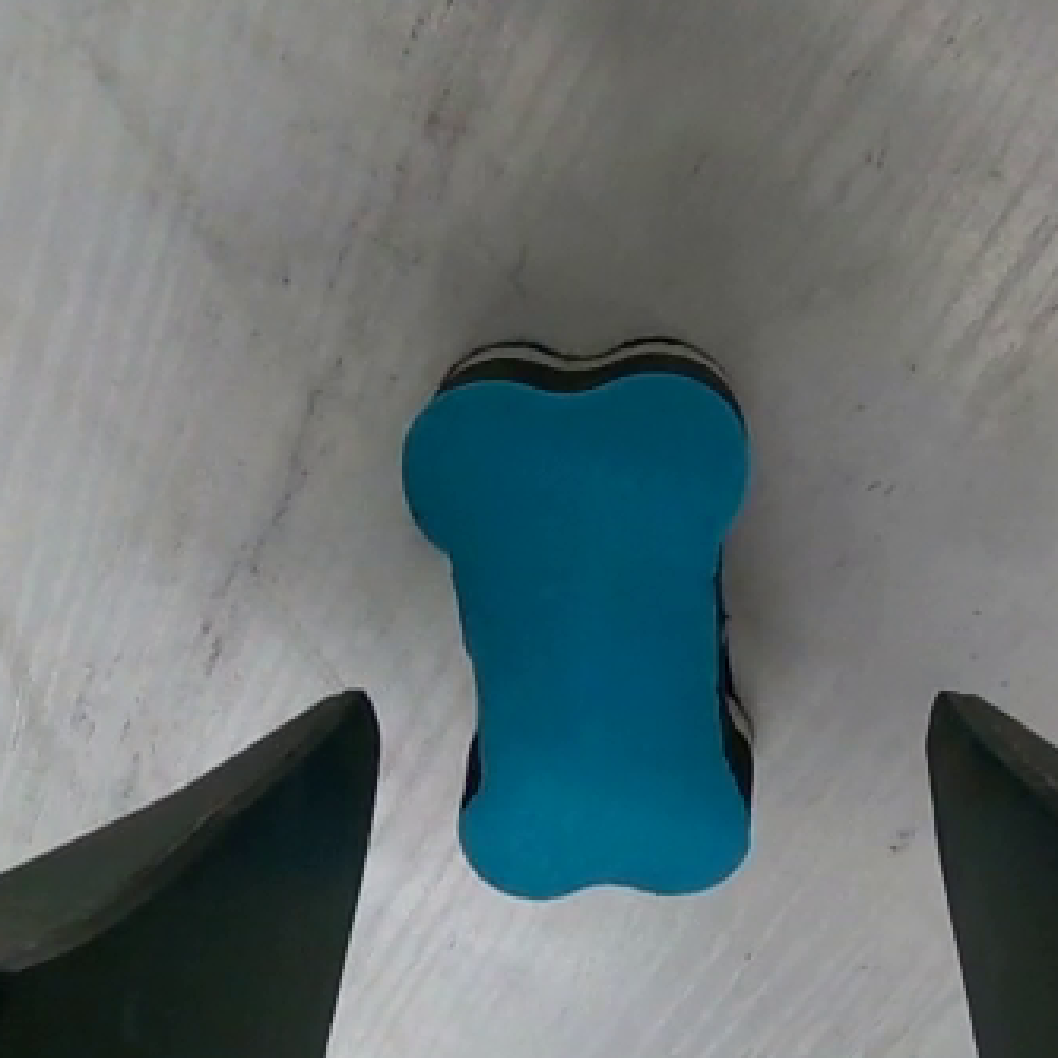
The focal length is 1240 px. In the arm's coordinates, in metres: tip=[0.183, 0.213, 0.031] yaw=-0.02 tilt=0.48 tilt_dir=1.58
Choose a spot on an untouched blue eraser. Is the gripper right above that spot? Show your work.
Untouched blue eraser: pixel (581, 628)
Going straight down, the gripper lands at: (649, 707)
Error right in the picture: about -0.008 m
Error up in the picture: about 0.011 m
Picture right, in the arm's axes = (cos(yaw), sin(yaw)) = (cos(-0.02), sin(-0.02)) = (1.000, -0.020)
Picture up, in the arm's axes = (-sin(yaw), cos(yaw)) = (0.020, 1.000)
Move = error right * picture right + error up * picture up = -0.008 * (1.000, -0.020) + 0.011 * (0.020, 1.000) = (-0.008, 0.011) m
New position = tip + move = (0.183, 0.213) + (-0.008, 0.011) = (0.175, 0.224) m
Distance to move = sqrt((-0.008)^2 + 0.011^2) = 0.014 m
Lined up (within 0.02 m)? 0.014 < 0.02, so yes
